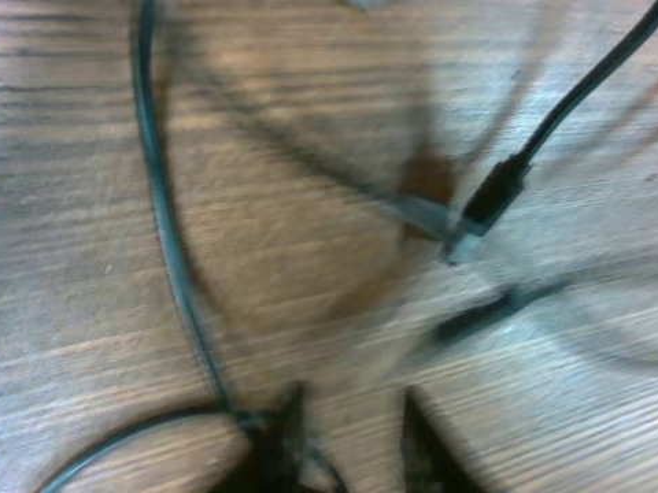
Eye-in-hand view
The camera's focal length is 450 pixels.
spatial distance the spot at x=66, y=470 to the spot at x=300, y=86 (meters) = 0.111
lens-to-spot at x=300, y=86 distance (meters) = 0.104
measured depth of the spot at x=321, y=406 (meters) = 0.132
distance camera to the spot at x=473, y=363 (meters) = 0.146
the spot at x=66, y=470 distance from lens (meters) = 0.114
point-to-point distance the spot at x=473, y=363–the spot at x=557, y=174 (meters) = 0.067
the spot at x=521, y=275 z-depth (meters) = 0.141
the spot at x=189, y=464 depth estimate (meters) = 0.125
